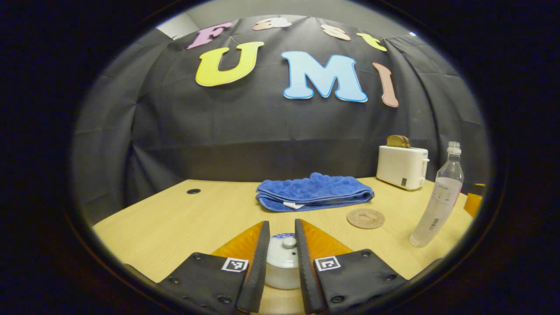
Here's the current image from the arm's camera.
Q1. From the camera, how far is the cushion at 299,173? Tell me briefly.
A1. I don't see any cushion in this image.

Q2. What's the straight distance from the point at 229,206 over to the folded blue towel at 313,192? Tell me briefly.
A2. About 24.2 cm.

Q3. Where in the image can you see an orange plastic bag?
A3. I can't answer that: there isn't an orange plastic bag in the photo.

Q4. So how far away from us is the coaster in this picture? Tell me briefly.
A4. The coaster sits about 24.9 cm away.

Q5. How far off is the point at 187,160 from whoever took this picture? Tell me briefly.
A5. That's 55.0 cm.

